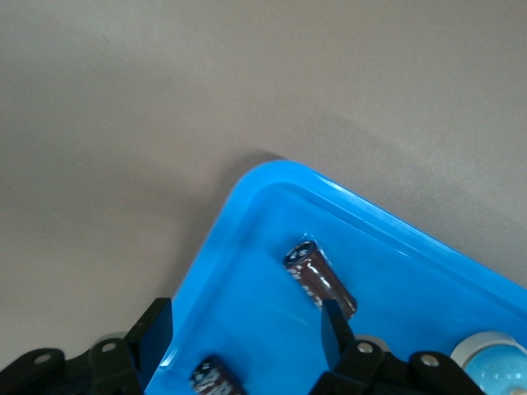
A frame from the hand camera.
### Panning which way, right or left, would bring the tray at (425,296) through the centre of the view before it exits?
right

### In an unaltered print of this photo, which half, right or left, should you tell a friend to check for the part of the tray at (425,296)?
right

